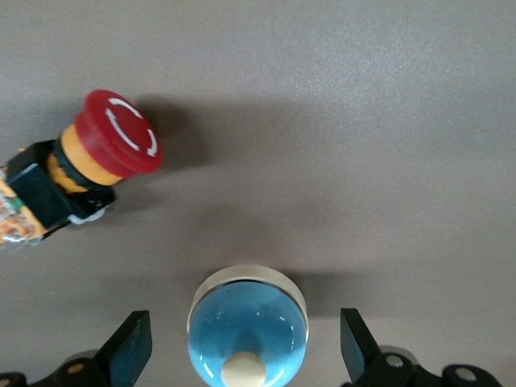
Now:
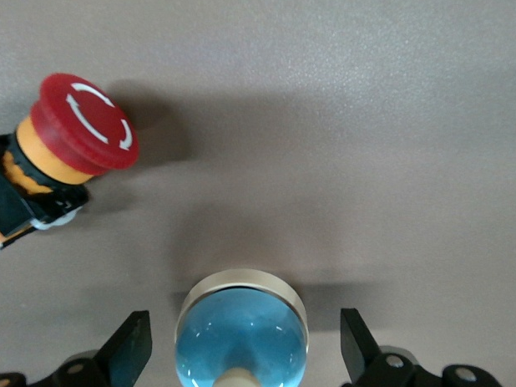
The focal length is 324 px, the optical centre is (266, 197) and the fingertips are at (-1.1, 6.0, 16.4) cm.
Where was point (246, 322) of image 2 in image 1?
[253, 312]
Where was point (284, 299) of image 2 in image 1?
[286, 292]
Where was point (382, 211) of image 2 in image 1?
[377, 216]
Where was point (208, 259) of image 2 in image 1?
[219, 255]
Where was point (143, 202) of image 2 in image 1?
[162, 202]
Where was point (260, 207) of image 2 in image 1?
[267, 209]
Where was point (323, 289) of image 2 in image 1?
[322, 284]
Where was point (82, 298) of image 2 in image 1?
[103, 288]
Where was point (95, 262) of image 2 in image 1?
[117, 256]
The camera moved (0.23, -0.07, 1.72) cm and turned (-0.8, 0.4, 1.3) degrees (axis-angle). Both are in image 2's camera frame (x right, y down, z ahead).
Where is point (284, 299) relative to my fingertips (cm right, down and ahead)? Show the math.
In image 1: (286, 292)
Lens distortion: small, but the shift is too small to rely on once the turn is undone
Depth by eye ≈ 14.6 cm
Right of the camera = (x − centre x) × depth ÷ focal length = (284 − 266) × 14.6 ÷ 324 = 0.8 cm
Down from the camera = (y − centre y) × depth ÷ focal length = (299 − 197) × 14.6 ÷ 324 = 4.6 cm
From the fingertips = (right, down, depth) − fingertips = (0.8, 4.6, 14.6) − (-1.1, 6.0, 16.4) = (1.9, -1.4, -1.8) cm
Would the fingertips close on that exact spot? maybe
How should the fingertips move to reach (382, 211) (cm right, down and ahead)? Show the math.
In image 1: (377, 216)
Lens distortion: small
With the camera's turn undone = (377, 216) rotated by (0.8, -0.4, -1.3) degrees = (375, 209)
Disparity in x = 375 − 382 = -7 px, too small to triangulate
Depth by eye ≈ 14.6 cm
Right of the camera = (x − centre x) × depth ÷ focal length = (382 − 266) × 14.6 ÷ 324 = 5.2 cm
Down from the camera = (y − centre y) × depth ÷ focal length = (211 − 197) × 14.6 ÷ 324 = 0.6 cm
From the fingertips = (right, down, depth) − fingertips = (5.2, 0.6, 14.6) − (-1.1, 6.0, 16.4) = (6.3, -5.4, -1.8) cm
Would the fingertips close on that exact spot? no
